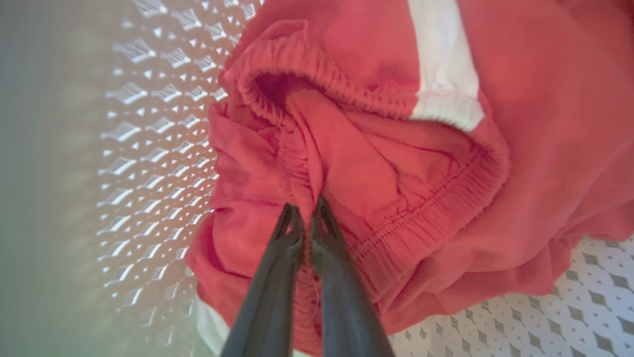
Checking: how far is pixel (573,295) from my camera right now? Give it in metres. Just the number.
0.120
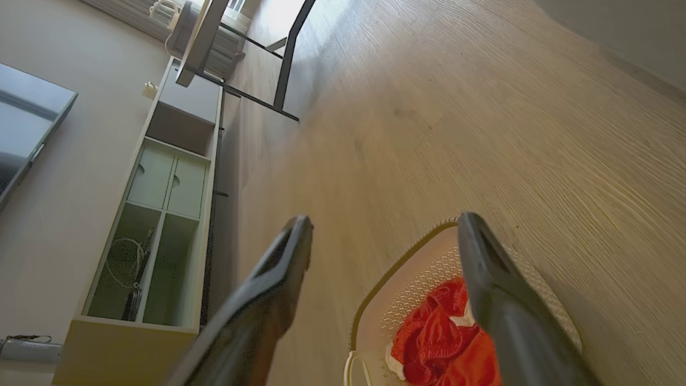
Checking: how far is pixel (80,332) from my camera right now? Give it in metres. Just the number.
1.187
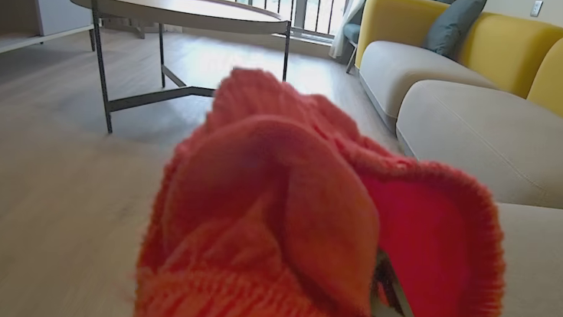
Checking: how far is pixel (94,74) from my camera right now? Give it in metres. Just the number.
2.199
